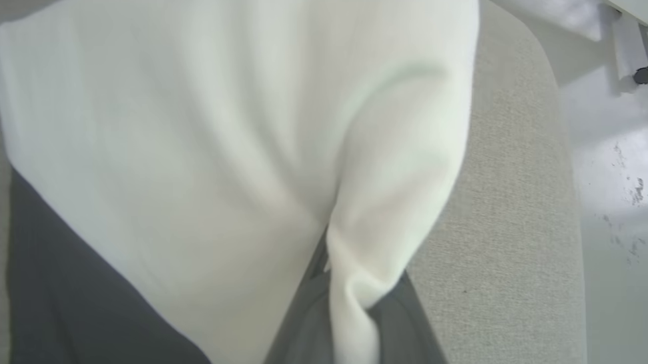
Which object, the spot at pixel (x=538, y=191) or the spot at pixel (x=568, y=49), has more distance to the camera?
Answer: the spot at pixel (x=568, y=49)
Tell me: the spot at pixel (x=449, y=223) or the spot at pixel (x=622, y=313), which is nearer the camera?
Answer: the spot at pixel (x=449, y=223)
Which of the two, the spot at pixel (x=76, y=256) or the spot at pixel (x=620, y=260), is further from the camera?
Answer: the spot at pixel (x=620, y=260)
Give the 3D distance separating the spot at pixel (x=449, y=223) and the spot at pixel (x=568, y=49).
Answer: approximately 39.8 in
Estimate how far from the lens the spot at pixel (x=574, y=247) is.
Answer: approximately 9.9 in
